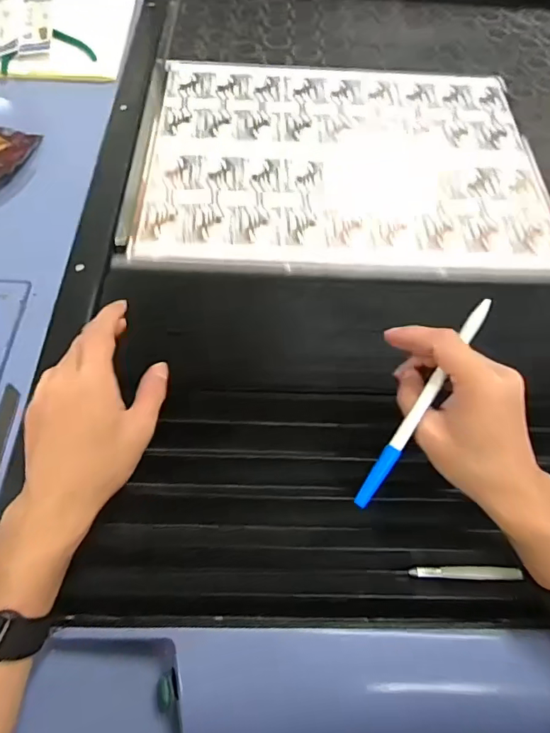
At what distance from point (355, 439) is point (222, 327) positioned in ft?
0.592

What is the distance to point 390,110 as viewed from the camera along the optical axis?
0.668 metres

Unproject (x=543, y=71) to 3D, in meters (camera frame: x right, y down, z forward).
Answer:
(0.410, -0.451, 0.735)

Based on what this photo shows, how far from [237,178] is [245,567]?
0.437 meters

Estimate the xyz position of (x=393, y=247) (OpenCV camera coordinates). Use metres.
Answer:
(0.132, -0.133, 0.539)

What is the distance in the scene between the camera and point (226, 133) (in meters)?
0.626

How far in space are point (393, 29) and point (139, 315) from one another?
2.130 feet

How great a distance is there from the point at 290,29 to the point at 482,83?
0.311m

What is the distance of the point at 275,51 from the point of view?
72.9cm

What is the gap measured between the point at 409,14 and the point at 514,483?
2.726 feet

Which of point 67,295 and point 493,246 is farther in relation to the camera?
point 493,246

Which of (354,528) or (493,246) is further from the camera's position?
(493,246)

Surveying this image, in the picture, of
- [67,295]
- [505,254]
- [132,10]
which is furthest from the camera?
[132,10]

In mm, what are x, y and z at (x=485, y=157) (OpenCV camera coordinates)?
(277, -275, 632)

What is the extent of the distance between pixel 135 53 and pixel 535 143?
0.578 metres

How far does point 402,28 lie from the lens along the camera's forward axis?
77.1cm

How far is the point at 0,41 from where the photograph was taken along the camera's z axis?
0.666 metres

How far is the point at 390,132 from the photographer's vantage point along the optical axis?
64.5 cm

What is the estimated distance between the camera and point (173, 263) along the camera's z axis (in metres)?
0.511

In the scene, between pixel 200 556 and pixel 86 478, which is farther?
pixel 200 556

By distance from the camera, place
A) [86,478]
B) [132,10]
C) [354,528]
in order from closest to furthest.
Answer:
[86,478]
[354,528]
[132,10]

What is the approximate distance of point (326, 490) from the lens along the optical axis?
1.399 feet

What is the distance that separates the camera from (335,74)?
2.323 feet
